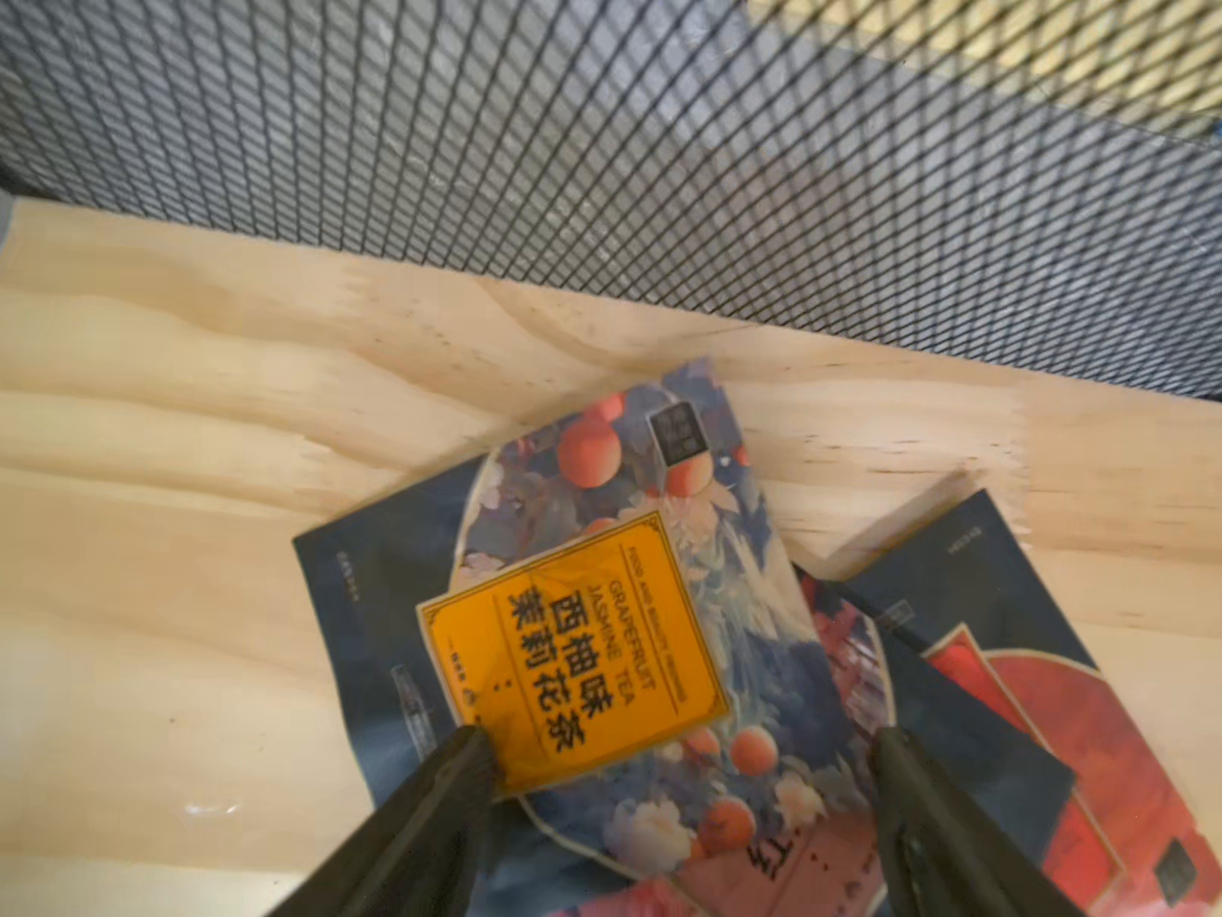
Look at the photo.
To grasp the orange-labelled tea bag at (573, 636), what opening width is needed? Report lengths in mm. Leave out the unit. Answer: 89
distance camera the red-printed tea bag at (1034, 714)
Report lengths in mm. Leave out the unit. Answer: 106
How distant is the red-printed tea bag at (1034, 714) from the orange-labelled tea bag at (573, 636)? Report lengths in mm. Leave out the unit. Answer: 95
